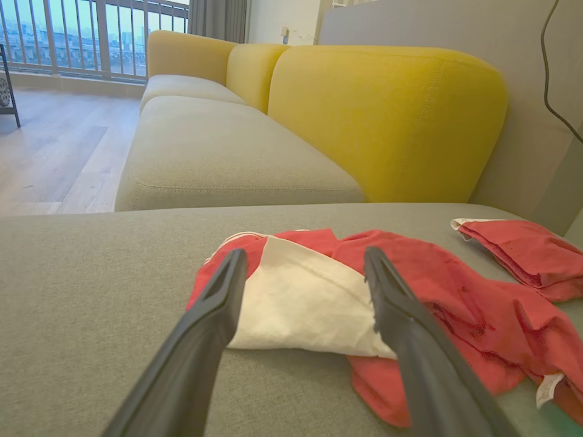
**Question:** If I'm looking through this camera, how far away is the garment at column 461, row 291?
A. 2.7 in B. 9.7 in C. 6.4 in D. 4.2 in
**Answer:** B.

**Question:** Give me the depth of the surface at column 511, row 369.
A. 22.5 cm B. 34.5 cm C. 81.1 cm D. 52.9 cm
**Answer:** A.

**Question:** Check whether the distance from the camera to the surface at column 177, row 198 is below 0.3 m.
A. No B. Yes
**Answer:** A.

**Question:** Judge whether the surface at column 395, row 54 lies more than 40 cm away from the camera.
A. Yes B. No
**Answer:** A.

